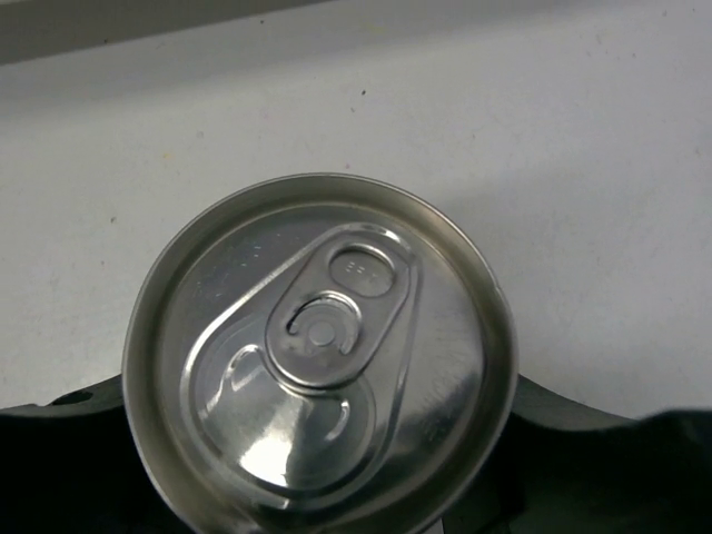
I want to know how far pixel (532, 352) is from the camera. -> 21.0 cm
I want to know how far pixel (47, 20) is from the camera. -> 25.4 cm
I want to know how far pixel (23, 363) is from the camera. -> 19.8 cm
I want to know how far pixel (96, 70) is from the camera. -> 24.6 cm
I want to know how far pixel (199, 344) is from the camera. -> 9.3 cm
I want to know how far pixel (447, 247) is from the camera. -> 10.9 cm
